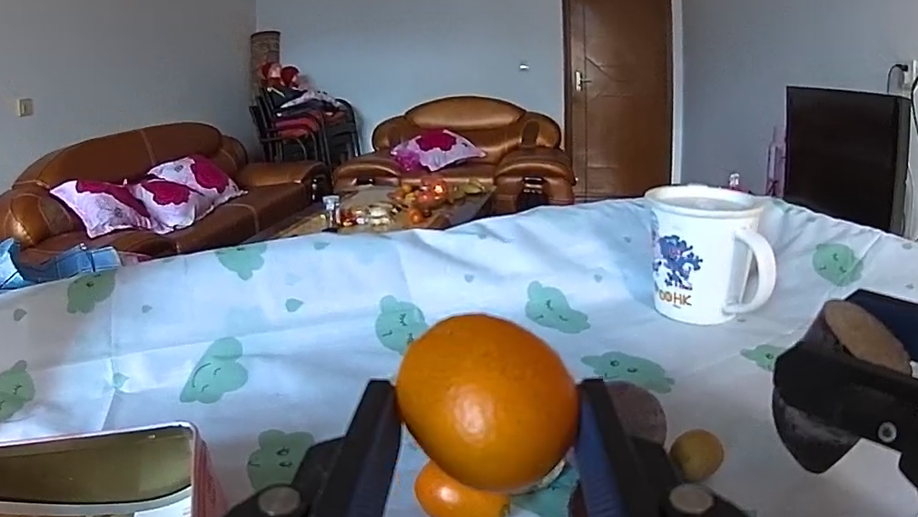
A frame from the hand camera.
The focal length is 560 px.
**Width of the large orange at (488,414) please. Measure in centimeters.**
~3.5 cm

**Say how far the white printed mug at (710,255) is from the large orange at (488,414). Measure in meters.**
~0.341 m

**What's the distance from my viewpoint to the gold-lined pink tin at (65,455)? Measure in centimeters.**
~19.8 cm

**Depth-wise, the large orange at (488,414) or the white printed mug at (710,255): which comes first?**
the large orange

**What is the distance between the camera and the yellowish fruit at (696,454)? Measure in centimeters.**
~24.1 cm

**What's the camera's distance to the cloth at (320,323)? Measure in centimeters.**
~40.5 cm

